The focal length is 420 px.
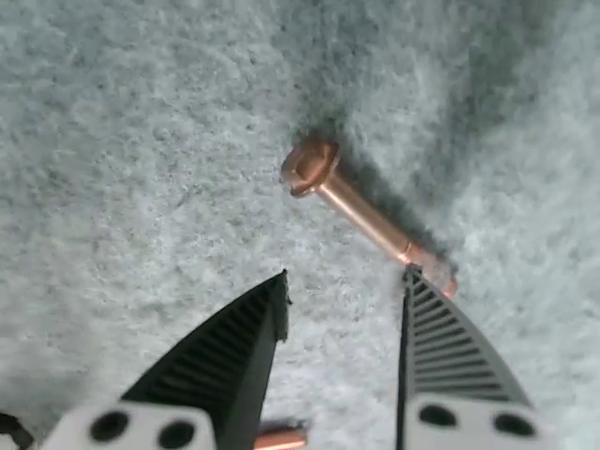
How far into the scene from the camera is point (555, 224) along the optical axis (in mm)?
145

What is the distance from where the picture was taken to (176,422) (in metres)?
0.072

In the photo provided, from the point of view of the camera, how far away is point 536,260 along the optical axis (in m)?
0.151

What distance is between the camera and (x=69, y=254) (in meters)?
0.153

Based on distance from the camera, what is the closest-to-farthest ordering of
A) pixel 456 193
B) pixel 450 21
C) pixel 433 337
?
1. pixel 433 337
2. pixel 450 21
3. pixel 456 193

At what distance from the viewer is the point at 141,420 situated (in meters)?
0.072

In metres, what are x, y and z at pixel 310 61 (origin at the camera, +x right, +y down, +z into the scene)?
(0.003, -0.047, 0.123)

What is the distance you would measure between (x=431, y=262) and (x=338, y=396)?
7.3cm

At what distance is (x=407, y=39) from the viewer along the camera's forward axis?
120 mm

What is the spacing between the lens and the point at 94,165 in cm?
13.9

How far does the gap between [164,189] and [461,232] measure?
10.3 cm

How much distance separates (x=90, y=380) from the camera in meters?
0.178

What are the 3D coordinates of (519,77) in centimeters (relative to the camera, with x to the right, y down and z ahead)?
(6.5, -4.3, 12.4)

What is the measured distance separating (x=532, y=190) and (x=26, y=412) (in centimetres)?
22.5

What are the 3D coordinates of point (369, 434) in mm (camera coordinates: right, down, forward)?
(32, 94, 191)

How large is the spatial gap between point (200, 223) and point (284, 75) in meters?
0.057

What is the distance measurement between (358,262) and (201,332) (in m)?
0.067

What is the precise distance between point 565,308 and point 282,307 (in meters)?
0.112

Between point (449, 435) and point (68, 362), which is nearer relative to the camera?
point (449, 435)

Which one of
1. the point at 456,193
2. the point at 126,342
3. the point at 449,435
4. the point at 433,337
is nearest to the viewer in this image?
the point at 449,435

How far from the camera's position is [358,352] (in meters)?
0.170

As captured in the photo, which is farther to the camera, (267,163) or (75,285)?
(75,285)

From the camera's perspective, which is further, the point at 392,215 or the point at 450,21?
the point at 392,215
